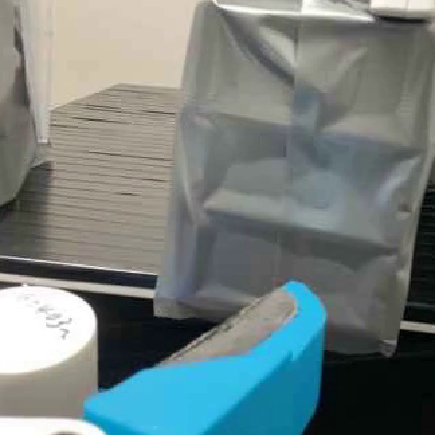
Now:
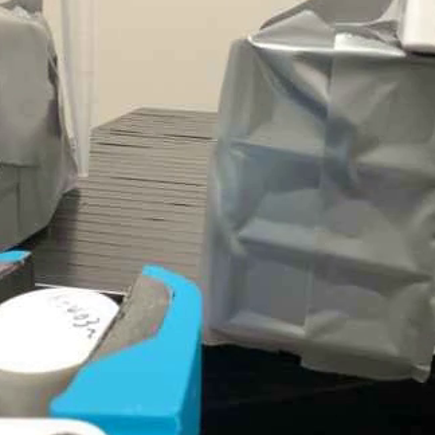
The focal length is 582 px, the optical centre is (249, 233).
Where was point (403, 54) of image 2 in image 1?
[371, 19]
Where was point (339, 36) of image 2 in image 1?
[306, 0]
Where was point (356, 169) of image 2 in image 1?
[324, 139]
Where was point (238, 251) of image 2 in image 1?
[204, 223]
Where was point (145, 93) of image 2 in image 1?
[124, 69]
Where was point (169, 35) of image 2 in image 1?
[149, 10]
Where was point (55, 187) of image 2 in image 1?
[23, 158]
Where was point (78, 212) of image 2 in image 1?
[48, 186]
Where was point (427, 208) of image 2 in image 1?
[395, 180]
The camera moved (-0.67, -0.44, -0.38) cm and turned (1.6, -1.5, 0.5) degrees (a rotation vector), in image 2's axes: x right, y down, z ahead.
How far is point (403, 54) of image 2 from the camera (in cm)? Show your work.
Match in image 1: (371, 19)
Lens distortion: small
With the camera's turn undone = (371, 19) rotated by (-1.6, 1.5, -0.5) degrees = (384, 35)
Disparity in x = 384 − 403 = -19 px
Pixels from centre = 384 − 249 = 135 px
Depth = (focal length × move right − pixels from centre × move ahead) / disparity = (582 × (-0.67) − 135 × (-0.38)) / (-19) = (-389.94 − (-51.3)) / (-19) = -338.64 / (-19) = 17.8 cm
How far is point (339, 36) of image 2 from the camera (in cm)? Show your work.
Match in image 1: (306, 0)
Lens distortion: small
With the camera's turn undone = (306, 0) rotated by (-1.6, 1.5, -0.5) degrees = (319, 17)
Disparity in x = 319 − 339 = -20 px
Pixels from centre = 319 − 249 = 70 px
Depth = (focal length × move right − pixels from centre × move ahead) / disparity = (582 × (-0.67) − 70 × (-0.38)) / (-20) = (-389.94 − (-26.6)) / (-20) = -363.34 / (-20) = 18.2 cm
